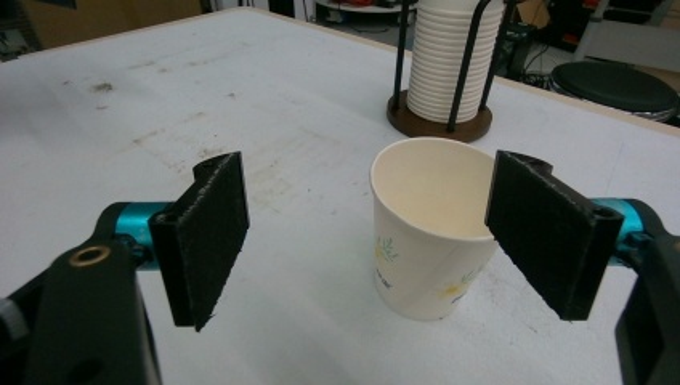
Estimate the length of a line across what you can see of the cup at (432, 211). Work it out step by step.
True size ≈ 9.7 cm
Opposite edges: (430, 139), (437, 319)
Apparent size = √((437 − 430)² + (319 − 139)²) = 180 px
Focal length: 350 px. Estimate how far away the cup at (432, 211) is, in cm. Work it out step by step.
Distance = focal length × true size / apparent size = 350 × 9.7 / 180 = 18.9 cm
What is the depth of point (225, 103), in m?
0.385
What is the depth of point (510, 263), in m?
0.224
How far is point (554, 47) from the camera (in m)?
2.439
